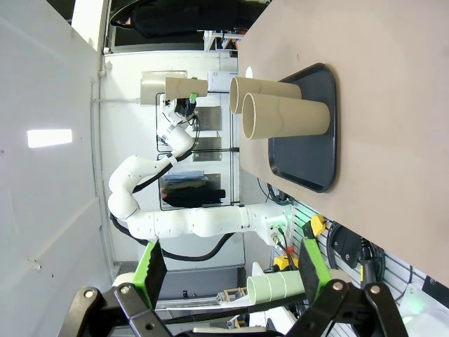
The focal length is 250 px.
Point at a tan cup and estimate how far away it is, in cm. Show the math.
Position in the image: (270, 116)
Edges: (286, 97), (286, 136)
Apparent span = 136 - 97 = 39 px
Real span ≈ 7.1 cm
Depth = focal length × real span / apparent span = 250 × 7.1 / 39 = 45.5 cm
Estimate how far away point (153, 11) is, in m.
1.912
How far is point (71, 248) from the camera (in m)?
2.737
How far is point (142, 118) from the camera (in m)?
4.045
